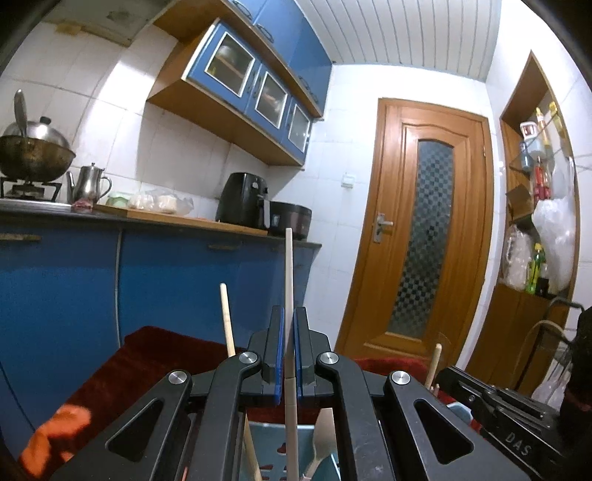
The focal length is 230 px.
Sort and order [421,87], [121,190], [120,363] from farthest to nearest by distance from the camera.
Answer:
[421,87] > [121,190] > [120,363]

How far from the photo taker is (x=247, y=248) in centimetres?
86.4

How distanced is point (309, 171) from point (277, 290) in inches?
34.93

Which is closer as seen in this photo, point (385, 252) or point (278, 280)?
point (278, 280)

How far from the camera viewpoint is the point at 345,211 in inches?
56.90

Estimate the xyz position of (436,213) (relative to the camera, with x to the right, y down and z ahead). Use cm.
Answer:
(89.0, -24.4, 118.5)

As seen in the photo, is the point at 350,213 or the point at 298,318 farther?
the point at 350,213

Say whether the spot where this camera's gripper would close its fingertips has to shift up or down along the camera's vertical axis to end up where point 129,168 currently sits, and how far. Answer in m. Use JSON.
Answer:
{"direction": "up", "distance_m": 0.408}

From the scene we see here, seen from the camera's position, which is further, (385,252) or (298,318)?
(385,252)

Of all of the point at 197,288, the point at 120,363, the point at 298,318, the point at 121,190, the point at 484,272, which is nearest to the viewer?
the point at 298,318

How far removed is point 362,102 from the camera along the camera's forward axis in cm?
136.9

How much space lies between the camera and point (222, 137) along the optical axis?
3.877 ft

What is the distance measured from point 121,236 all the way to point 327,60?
191.2cm

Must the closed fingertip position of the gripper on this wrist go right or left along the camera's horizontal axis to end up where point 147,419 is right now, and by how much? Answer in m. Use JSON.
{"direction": "left", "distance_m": 0.045}

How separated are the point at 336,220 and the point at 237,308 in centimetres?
89.1

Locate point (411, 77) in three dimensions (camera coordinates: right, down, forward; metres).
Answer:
(0.928, -1.356, 1.188)

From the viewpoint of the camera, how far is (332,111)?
147.0cm

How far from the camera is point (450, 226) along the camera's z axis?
3.746 feet

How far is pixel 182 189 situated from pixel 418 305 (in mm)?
1509

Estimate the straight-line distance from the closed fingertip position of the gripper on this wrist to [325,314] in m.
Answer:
1.430

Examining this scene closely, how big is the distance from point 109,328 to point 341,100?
1.895 meters

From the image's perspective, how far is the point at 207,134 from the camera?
3.613 feet

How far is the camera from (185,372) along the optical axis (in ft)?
0.224

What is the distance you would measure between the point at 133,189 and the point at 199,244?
52.8 centimetres

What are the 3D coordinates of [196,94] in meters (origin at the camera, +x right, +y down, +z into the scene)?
(-0.385, -0.646, 0.703)

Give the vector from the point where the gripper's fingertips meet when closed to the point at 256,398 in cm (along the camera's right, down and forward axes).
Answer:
(-1.2, 1.5, -6.4)

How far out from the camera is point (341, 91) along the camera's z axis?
143.3cm
